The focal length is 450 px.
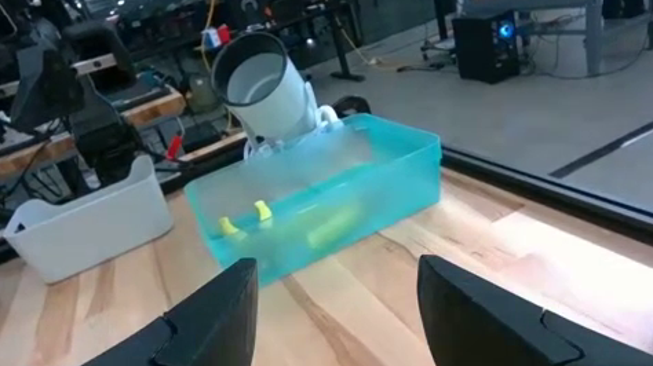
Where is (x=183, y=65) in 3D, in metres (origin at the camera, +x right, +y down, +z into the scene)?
(-1.289, -1.059, 4.044)

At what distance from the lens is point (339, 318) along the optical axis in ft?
1.171

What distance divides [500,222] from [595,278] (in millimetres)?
103

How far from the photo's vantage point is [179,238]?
0.570 m

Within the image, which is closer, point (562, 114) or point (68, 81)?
point (68, 81)

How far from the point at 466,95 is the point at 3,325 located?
3329mm

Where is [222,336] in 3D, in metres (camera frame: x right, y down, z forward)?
(-0.017, 0.025, 0.071)

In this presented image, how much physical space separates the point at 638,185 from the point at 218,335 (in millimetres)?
2194

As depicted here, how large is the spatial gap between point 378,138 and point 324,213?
7.86 inches

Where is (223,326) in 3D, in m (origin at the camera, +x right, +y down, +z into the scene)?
(-0.017, 0.024, 0.072)

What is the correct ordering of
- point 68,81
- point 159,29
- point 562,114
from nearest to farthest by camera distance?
point 68,81
point 562,114
point 159,29

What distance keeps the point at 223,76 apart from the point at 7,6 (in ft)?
0.974

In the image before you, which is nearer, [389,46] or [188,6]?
[188,6]

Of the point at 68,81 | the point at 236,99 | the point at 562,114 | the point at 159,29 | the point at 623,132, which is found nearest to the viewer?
the point at 68,81

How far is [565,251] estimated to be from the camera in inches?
14.17

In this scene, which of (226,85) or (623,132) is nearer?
(226,85)

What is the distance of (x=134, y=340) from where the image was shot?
65mm

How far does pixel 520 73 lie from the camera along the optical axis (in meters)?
3.489

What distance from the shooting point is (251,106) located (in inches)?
22.03

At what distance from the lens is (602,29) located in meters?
3.030

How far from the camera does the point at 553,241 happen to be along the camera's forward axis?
0.374m

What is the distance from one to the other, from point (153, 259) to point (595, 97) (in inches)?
115.05

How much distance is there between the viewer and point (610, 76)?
297.8 centimetres
